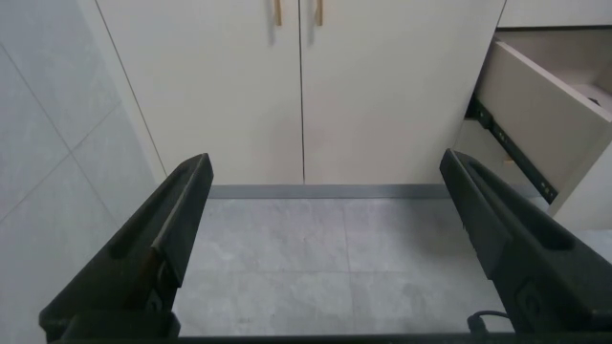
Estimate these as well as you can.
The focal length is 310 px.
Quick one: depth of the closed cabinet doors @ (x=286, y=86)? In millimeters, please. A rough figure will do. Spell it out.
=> seven hundred forty millimetres
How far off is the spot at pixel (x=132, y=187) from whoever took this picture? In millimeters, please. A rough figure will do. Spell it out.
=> seven hundred ninety-eight millimetres
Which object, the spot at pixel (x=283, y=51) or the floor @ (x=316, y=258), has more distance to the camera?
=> the floor @ (x=316, y=258)
